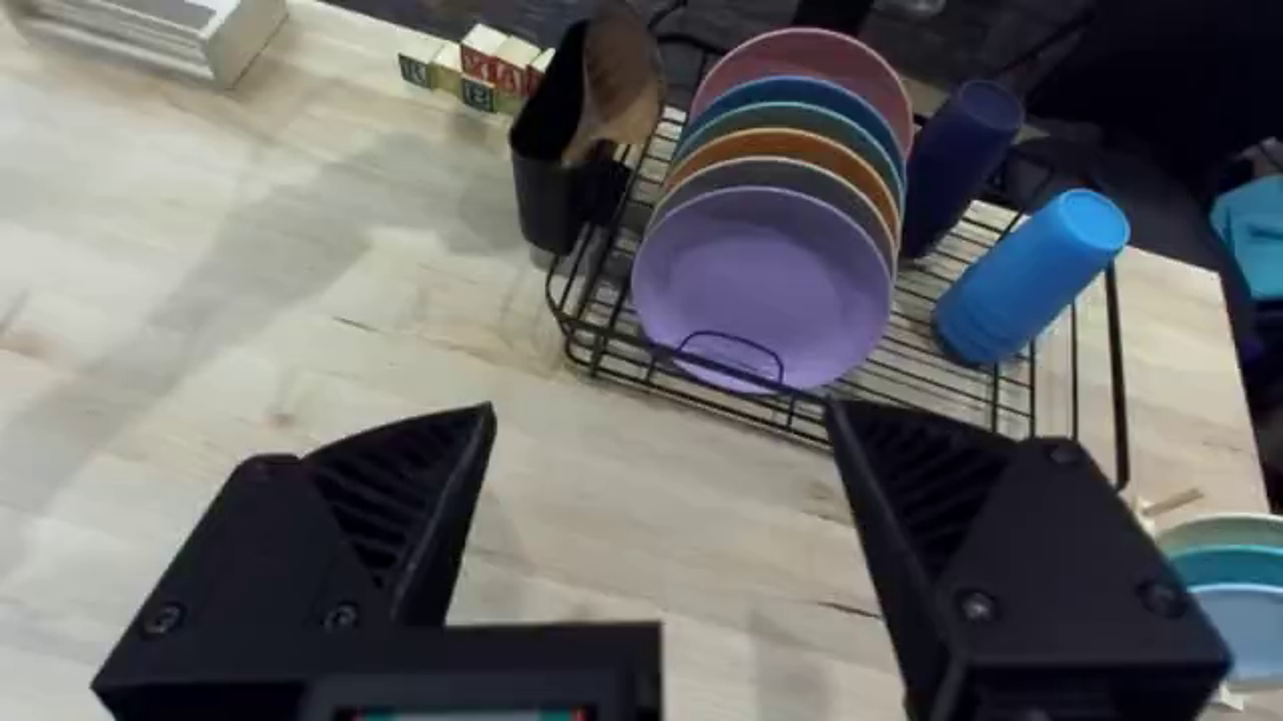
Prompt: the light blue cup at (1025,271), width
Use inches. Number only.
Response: 2.6

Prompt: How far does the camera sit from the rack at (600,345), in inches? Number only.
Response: 21.3

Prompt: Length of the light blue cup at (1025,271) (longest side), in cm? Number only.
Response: 16.0

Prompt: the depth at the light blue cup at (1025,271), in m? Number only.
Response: 0.515

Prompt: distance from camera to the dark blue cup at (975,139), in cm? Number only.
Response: 52.5

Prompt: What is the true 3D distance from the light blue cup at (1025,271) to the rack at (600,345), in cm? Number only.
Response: 30.6

